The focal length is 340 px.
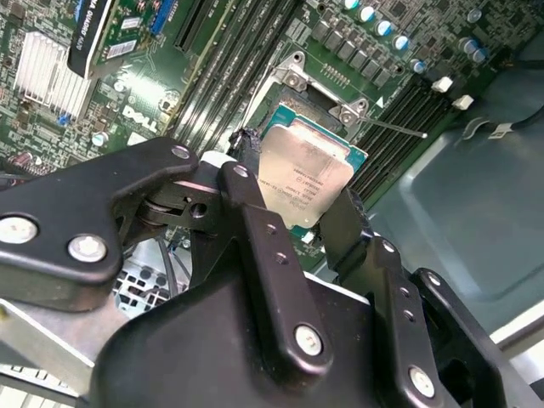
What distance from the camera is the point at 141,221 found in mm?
102

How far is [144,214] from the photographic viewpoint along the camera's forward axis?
0.101 meters

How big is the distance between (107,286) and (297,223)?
11.1cm

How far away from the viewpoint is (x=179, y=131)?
0.248 metres

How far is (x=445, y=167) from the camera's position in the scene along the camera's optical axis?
0.236 metres

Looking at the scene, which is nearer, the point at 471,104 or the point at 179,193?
the point at 179,193

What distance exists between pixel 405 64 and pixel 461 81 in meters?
0.039

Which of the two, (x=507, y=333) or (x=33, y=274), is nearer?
(x=33, y=274)

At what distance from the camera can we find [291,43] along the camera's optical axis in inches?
8.64

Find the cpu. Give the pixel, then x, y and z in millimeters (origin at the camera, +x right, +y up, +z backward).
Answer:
(310,167), at (17, 15, -148)

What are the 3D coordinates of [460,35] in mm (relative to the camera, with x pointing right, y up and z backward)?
(122, 107, -215)

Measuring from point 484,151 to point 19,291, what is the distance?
239 mm

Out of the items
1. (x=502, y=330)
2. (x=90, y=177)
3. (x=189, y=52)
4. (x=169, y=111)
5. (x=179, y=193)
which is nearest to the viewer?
(x=90, y=177)

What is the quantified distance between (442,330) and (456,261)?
0.096 m

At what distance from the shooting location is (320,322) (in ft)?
0.224

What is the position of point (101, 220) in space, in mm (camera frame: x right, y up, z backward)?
(-35, -4, -69)

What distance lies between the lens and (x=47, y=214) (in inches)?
2.50

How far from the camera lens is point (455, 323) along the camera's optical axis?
0.101m
